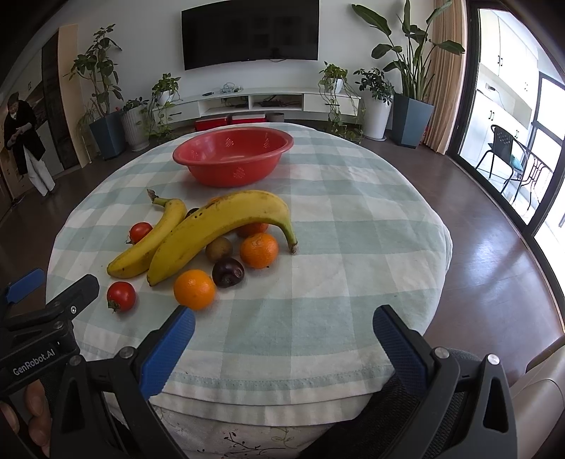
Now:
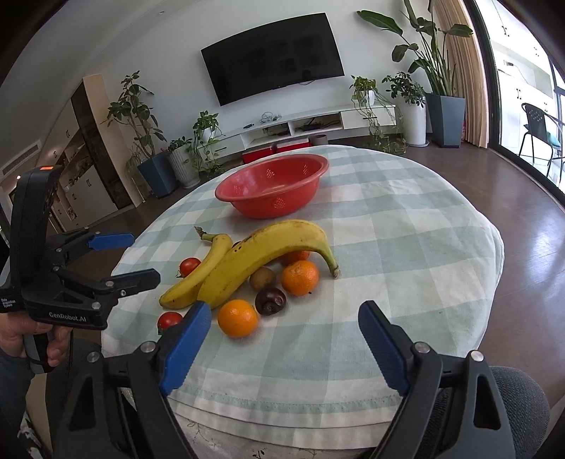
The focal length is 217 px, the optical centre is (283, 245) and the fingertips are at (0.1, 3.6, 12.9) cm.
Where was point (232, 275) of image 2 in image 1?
[190, 243]
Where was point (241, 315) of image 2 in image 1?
[200, 286]
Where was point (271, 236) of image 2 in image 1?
[234, 205]
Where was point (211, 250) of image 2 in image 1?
[164, 215]
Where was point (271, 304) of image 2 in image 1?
[230, 276]
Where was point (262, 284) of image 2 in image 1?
[219, 254]
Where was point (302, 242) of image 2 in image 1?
[265, 214]
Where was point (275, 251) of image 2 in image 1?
[238, 221]
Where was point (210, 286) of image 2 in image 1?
[165, 254]
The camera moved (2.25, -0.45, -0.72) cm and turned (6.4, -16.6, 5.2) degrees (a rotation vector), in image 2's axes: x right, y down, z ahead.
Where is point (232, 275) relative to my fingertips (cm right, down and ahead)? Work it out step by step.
Same point in image 1: (190, 243)
Lens distortion: too large to triangulate
Depth ≈ 20.7 cm
Right of the camera ≈ -5.0 cm
Down from the camera ≈ 3.0 cm
Offset = (right, down, depth) - fingertips = (-5.0, 3.0, 20.7) - (0.1, 3.6, 12.9) = (-5.1, -0.6, 7.8) cm
Between the fingers? no
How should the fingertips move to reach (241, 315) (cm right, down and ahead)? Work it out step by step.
Same point in image 1: (200, 286)
Lens distortion: too large to triangulate
Depth ≈ 18.3 cm
Right of the camera ≈ -3.7 cm
Down from the camera ≈ 6.2 cm
Offset = (right, down, depth) - fingertips = (-3.7, 6.2, 18.3) - (0.1, 3.6, 12.9) = (-3.8, 2.6, 5.4) cm
Between the fingers? no
